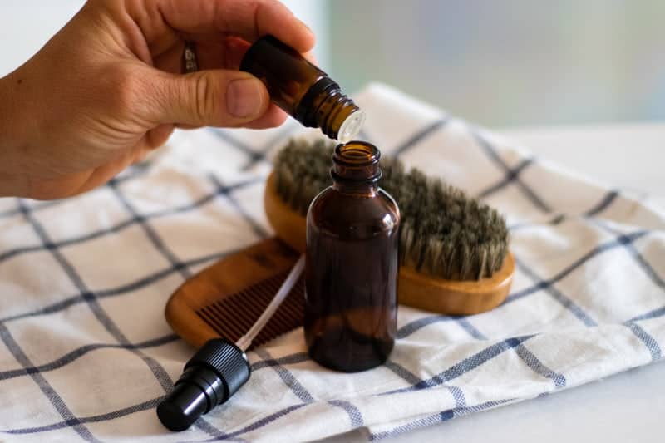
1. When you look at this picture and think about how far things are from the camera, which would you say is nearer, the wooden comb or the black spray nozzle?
black spray nozzle
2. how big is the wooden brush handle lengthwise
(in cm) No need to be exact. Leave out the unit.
11
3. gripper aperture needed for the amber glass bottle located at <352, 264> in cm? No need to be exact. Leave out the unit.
4
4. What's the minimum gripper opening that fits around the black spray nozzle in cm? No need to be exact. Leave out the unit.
2
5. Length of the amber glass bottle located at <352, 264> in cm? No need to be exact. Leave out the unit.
9
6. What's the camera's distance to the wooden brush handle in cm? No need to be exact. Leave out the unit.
53
